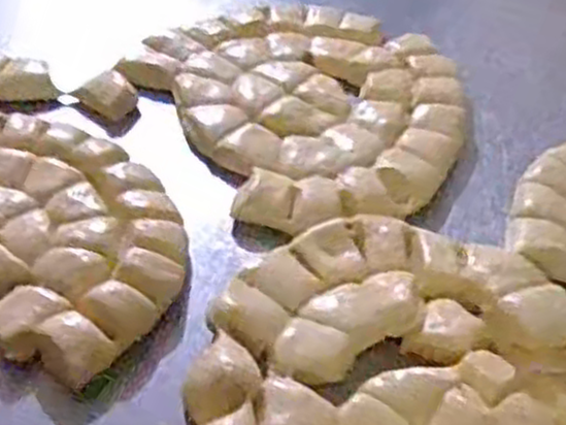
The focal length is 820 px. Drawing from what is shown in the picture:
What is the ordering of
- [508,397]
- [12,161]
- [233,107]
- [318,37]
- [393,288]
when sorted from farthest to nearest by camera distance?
[318,37] → [233,107] → [12,161] → [393,288] → [508,397]

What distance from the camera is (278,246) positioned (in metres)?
0.589

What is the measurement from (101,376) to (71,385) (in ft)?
0.064

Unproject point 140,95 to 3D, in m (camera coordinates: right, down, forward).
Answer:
(-0.126, -0.104, 0.718)

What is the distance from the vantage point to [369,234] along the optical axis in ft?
1.926

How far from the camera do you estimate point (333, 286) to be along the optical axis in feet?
1.827

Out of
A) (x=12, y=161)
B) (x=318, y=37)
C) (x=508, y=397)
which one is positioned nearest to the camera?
(x=508, y=397)

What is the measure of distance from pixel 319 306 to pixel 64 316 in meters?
0.166

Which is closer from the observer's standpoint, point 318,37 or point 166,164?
point 166,164

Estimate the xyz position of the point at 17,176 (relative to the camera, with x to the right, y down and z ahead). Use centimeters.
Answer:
(-20.2, -2.7, 60.6)

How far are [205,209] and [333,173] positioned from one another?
0.105 m

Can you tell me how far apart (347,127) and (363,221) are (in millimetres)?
115

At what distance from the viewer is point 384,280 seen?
56.1cm

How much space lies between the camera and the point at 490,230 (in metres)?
0.625

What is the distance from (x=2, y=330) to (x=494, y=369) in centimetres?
30.5

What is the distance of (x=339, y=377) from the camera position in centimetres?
51.5

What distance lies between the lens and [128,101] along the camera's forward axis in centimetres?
70.1

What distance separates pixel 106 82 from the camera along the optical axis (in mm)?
701

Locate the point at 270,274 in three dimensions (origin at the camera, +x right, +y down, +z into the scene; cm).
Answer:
(-0.9, 4.3, 56.0)

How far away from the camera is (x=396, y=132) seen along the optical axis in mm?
675

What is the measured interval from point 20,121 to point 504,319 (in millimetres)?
401

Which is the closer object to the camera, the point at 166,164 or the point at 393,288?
the point at 393,288
